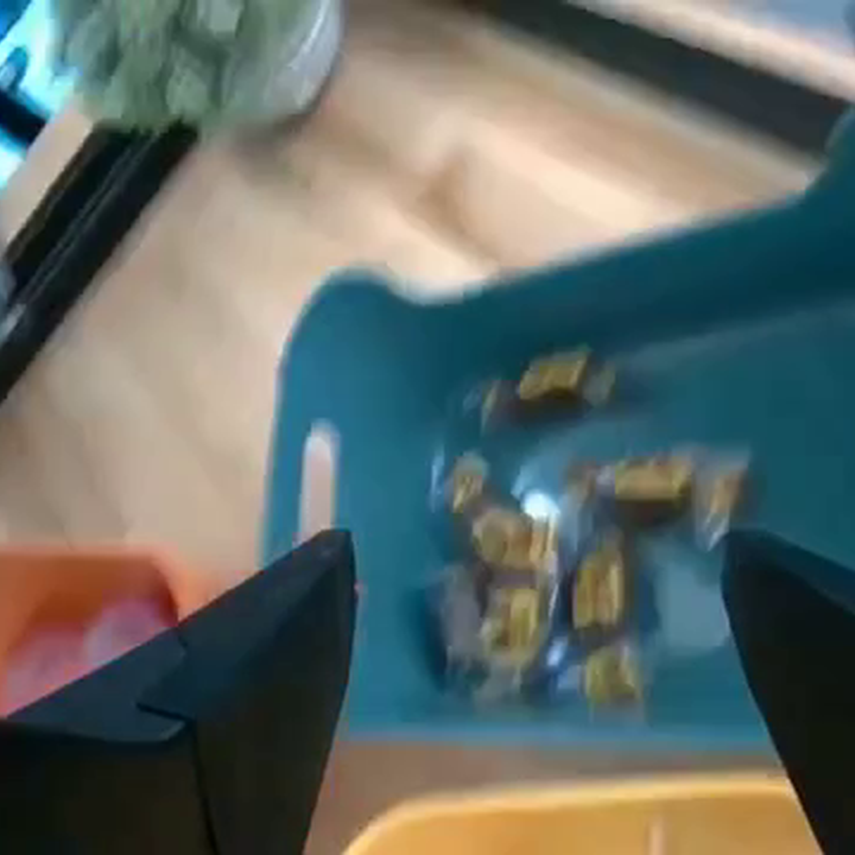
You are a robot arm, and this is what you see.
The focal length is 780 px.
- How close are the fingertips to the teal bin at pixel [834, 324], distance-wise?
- 17.3 cm
